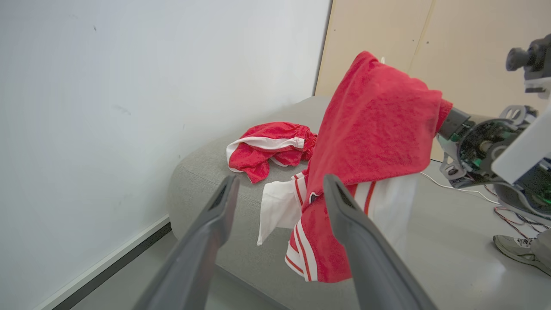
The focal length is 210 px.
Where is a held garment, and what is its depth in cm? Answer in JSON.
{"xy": [379, 125], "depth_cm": 17.2}
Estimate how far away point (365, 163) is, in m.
0.18
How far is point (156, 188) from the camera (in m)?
0.63
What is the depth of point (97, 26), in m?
0.38
